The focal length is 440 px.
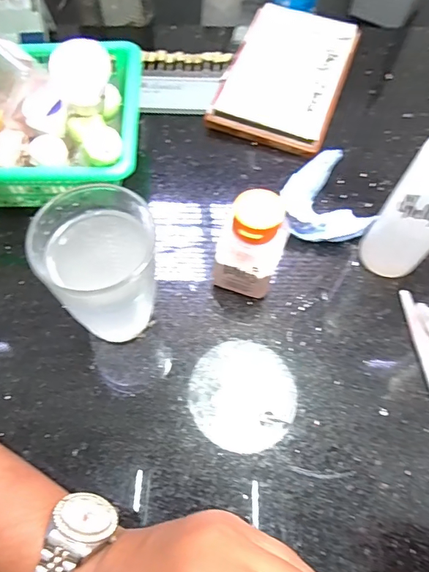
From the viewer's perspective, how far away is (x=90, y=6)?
0.451 meters

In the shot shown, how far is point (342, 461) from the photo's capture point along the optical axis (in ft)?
0.867

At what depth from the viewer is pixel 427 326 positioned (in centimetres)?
30.4

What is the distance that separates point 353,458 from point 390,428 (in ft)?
0.102

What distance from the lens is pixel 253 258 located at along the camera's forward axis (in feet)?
0.954

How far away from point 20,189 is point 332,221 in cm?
22.7

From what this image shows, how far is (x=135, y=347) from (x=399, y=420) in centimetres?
17.5

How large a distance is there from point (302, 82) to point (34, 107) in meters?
0.222

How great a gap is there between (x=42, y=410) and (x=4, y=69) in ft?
0.772

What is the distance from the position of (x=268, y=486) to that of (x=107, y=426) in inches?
4.16

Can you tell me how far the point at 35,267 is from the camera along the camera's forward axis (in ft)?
0.698

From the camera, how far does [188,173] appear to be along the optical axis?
0.366 meters

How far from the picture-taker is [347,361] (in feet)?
0.969

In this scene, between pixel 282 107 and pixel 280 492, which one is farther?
pixel 282 107

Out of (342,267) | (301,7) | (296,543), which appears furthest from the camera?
(301,7)

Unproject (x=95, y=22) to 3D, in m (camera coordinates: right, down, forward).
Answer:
(-0.122, -0.263, 0.461)

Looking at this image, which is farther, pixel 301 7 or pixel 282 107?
pixel 301 7

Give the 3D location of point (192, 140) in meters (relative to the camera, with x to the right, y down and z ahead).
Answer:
(-0.020, -0.121, 0.385)

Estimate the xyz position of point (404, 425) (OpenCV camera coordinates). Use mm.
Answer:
(118, 88, 277)

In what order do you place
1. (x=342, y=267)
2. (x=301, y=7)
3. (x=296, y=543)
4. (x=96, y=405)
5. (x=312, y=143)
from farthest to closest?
(x=301, y=7)
(x=312, y=143)
(x=342, y=267)
(x=96, y=405)
(x=296, y=543)

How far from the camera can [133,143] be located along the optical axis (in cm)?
30.2

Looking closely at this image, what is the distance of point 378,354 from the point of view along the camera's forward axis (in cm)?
29.8

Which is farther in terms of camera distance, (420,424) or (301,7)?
(301,7)
